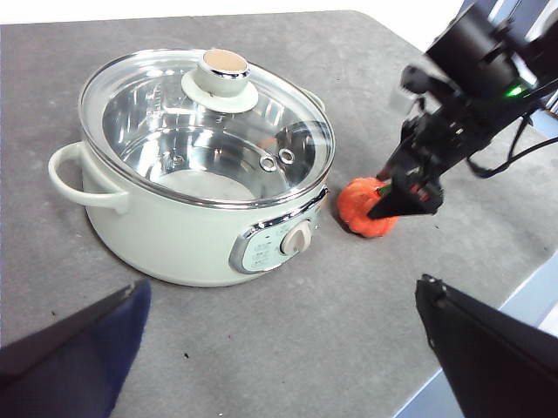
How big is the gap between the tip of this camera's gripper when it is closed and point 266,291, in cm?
30.8

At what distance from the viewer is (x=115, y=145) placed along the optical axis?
1.239 ft

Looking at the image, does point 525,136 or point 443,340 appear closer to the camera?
point 443,340

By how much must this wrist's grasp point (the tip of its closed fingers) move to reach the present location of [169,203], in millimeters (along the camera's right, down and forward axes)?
(-91, -32, 179)

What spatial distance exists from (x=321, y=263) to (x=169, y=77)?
275mm

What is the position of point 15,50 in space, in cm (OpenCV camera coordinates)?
(-42.2, -25.0, 61.7)

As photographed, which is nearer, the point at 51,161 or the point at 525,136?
the point at 51,161

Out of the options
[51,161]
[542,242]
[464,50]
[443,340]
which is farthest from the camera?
[542,242]

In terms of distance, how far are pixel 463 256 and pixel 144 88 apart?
1.483 feet

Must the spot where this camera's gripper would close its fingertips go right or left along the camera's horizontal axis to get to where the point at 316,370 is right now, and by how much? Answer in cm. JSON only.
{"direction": "right", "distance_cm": 3.1}

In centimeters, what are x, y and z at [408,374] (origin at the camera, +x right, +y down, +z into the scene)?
(12.5, 16.8, 40.5)

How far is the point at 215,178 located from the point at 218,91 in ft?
0.594

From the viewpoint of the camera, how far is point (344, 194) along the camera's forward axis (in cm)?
51.8

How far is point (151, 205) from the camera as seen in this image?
12.51 inches

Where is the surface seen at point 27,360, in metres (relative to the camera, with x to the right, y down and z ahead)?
(-0.053, 0.031, 0.081)

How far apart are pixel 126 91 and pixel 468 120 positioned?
13.50 inches

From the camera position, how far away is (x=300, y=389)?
37.0 cm

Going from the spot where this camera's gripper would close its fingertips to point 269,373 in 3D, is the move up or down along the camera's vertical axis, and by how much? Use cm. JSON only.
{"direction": "down", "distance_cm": 12.7}

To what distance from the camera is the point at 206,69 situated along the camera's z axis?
341mm

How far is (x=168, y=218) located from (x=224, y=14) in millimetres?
736

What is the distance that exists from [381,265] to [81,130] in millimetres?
360

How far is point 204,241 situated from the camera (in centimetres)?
33.6

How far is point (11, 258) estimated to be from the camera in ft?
1.278

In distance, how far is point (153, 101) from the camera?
1.426 ft

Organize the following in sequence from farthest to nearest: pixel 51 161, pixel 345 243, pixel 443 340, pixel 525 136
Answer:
pixel 525 136 > pixel 345 243 > pixel 51 161 > pixel 443 340

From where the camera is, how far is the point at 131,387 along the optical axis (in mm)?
338

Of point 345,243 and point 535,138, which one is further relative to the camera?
point 535,138
